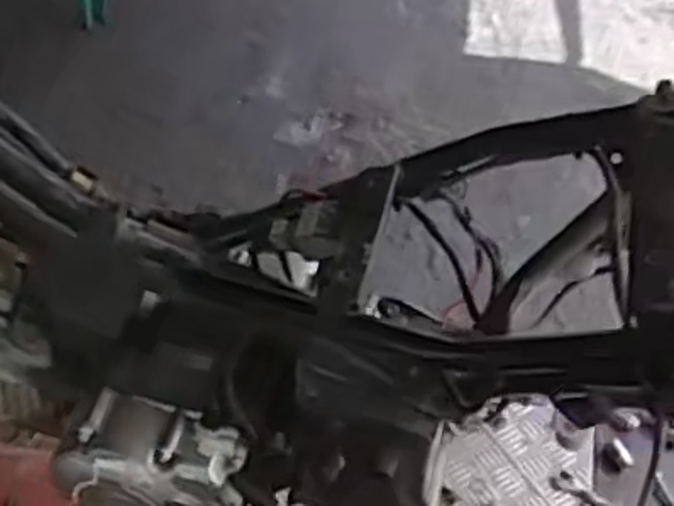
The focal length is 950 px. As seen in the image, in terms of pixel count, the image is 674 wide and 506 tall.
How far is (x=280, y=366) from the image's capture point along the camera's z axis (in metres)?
0.795

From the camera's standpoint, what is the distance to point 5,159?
2.338 feet

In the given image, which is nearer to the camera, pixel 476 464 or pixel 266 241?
pixel 266 241

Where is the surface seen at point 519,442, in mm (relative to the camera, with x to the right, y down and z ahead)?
(229, 240, 1196)

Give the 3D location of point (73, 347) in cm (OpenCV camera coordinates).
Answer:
(-22.0, 7.9, 77.9)

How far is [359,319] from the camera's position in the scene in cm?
62.7

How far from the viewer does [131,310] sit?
0.766 meters

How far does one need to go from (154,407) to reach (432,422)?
0.224 meters

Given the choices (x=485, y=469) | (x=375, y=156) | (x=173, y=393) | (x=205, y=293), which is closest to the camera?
(x=205, y=293)

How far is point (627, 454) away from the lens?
1.178m

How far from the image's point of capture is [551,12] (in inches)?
107.35

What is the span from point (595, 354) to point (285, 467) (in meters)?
0.372

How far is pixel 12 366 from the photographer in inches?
30.91

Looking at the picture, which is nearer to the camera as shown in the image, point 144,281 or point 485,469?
point 144,281

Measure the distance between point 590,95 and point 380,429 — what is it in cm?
205.1

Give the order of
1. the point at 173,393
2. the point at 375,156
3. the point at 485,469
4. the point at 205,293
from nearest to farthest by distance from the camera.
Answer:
the point at 205,293, the point at 173,393, the point at 485,469, the point at 375,156

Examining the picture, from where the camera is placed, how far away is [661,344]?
0.538m

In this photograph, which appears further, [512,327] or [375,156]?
[375,156]

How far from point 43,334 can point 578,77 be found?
6.814 feet

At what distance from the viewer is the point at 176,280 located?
740 millimetres

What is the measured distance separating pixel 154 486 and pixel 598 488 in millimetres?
642

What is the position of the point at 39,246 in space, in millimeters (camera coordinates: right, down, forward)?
(-233, -5, 733)

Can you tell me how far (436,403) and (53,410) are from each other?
329 millimetres
